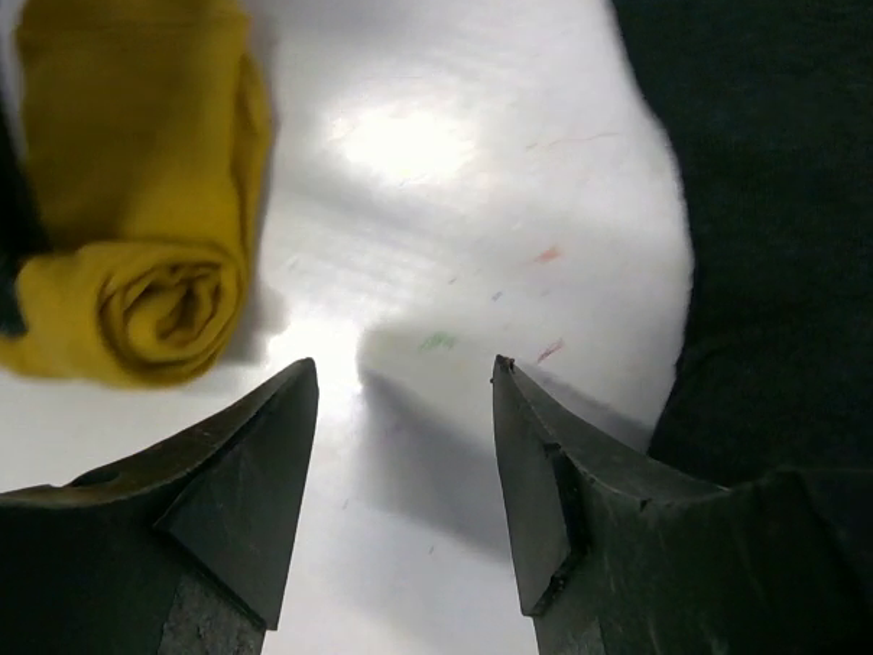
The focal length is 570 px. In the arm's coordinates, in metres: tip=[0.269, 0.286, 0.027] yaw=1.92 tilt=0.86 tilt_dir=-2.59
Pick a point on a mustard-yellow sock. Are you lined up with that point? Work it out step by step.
Mustard-yellow sock: pixel (145, 106)
Going straight down, the gripper lands at: (418, 366)
Offset right in the image ≈ -0.082 m
Offset up in the image ≈ 0.078 m
Image right, in the arm's axes = (cos(yaw), sin(yaw)) = (cos(1.92), sin(1.92)) = (-0.342, 0.940)
Image up, in the arm's axes = (-sin(yaw), cos(yaw)) = (-0.940, -0.342)
Move = offset right × image right + offset up × image up = -0.082 × (-0.342, 0.940) + 0.078 × (-0.940, -0.342) = (-0.045, -0.104) m
Target = tip + move = (0.269, 0.286) + (-0.045, -0.104) = (0.224, 0.182) m
Length of the move = √((-0.045)² + (-0.104)²) = 0.113 m
Lined up (within 0.02 m)? 0.113 ≥ 0.02, so no
